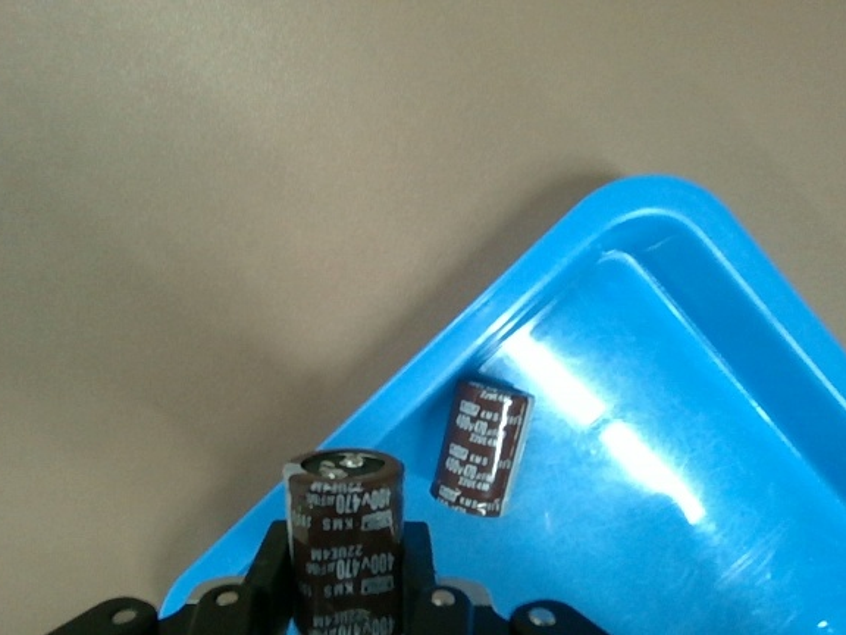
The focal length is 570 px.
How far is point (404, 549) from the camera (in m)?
0.142
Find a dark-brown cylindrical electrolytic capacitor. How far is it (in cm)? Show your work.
Location: (344, 493)
Opposite edges: (296, 579), (400, 576)
Span in pixels = sqrt((400 - 296)**2 + (579 - 576)**2) = 104 px
True span ~ 2.4 cm
Distance = focal length * true span / span in pixels = 570 * 2.4 / 104 = 13.2 cm
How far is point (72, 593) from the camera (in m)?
0.237
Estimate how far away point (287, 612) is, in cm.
14.1
